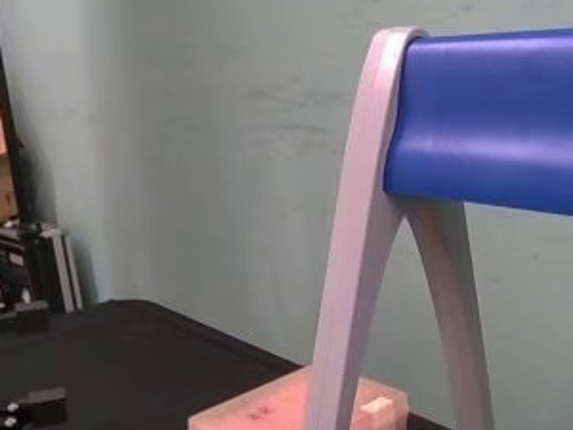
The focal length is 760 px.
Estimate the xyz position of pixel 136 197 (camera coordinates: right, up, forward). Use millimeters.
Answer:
(-293, 32, 1471)

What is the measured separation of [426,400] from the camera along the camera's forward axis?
93.9cm

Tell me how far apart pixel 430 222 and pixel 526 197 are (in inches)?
3.35

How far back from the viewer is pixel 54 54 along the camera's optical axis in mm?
1632

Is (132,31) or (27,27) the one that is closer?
(132,31)

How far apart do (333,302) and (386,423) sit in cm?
14.9

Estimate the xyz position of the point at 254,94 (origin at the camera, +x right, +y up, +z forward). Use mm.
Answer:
(-46, 171, 1089)

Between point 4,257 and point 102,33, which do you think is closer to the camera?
point 102,33

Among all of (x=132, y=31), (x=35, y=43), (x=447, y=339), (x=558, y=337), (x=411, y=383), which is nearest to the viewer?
(x=447, y=339)

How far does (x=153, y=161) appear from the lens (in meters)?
1.377

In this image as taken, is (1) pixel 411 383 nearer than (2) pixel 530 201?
No

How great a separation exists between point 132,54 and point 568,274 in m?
0.891

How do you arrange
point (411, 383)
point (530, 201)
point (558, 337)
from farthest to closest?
point (411, 383) > point (558, 337) > point (530, 201)

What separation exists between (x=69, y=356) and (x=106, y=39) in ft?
2.817

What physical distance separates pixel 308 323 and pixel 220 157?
0.300 metres

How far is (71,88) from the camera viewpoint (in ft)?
5.250

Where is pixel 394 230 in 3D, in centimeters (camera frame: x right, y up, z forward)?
(4.9, -0.7, 34.8)

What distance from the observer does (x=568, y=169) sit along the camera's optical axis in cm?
27.5

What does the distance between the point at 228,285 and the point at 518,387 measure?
0.566 meters

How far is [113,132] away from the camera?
148.4 cm

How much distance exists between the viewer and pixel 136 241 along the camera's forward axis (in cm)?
151.4

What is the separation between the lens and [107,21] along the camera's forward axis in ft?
4.598

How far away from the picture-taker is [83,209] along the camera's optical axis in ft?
5.586
